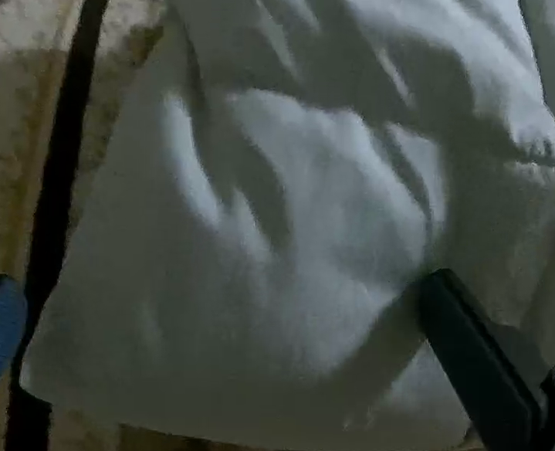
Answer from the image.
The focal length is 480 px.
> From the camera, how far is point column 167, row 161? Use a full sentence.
The camera is separated from point column 167, row 161 by 4.5 inches.
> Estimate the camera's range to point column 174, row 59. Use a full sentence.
Along the camera's viewing axis, point column 174, row 59 is 4.8 inches out.
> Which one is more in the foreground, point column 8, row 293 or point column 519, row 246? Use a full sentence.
Between point column 8, row 293 and point column 519, row 246, the one closer to the camera is point column 8, row 293.
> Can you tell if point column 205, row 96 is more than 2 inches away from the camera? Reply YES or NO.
YES
